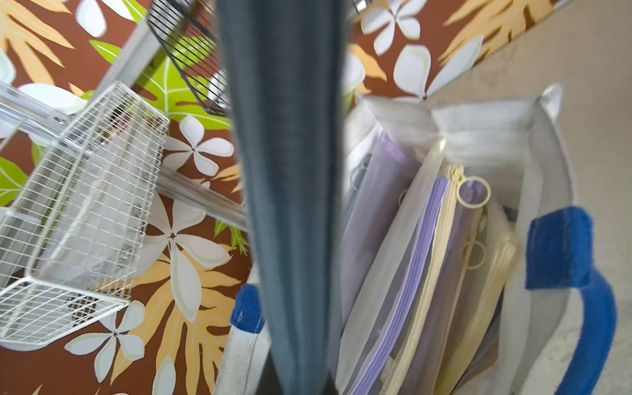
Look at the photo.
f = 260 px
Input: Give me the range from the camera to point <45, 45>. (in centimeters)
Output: It's 30.9 centimeters away.
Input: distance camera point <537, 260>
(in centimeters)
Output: About 15.3 centimeters from the camera.
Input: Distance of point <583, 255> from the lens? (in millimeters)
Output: Its depth is about 136 millimeters.
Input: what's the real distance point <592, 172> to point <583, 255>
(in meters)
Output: Best guess: 0.274 meters.
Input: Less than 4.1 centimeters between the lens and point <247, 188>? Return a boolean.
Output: false
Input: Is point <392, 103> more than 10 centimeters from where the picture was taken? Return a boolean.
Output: true
